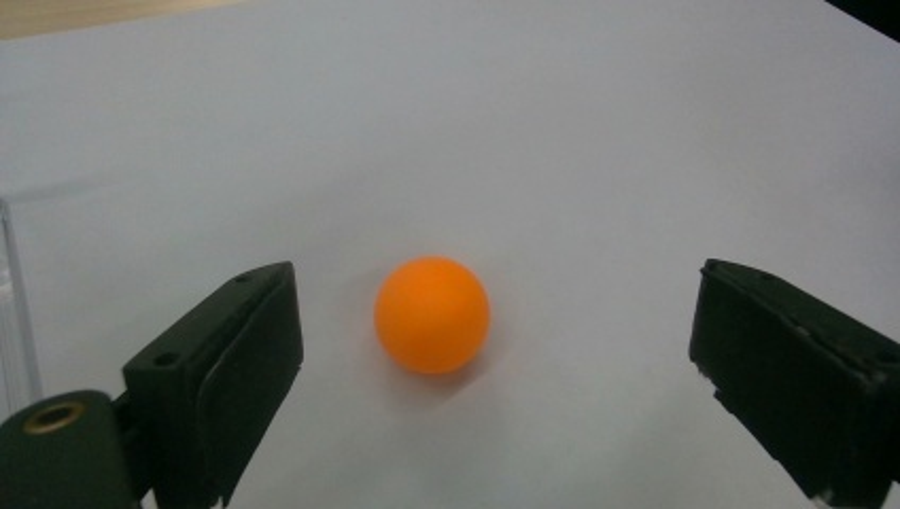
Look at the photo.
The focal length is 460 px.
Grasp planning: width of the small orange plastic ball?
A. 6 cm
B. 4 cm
B
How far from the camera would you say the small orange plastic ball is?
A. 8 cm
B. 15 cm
B
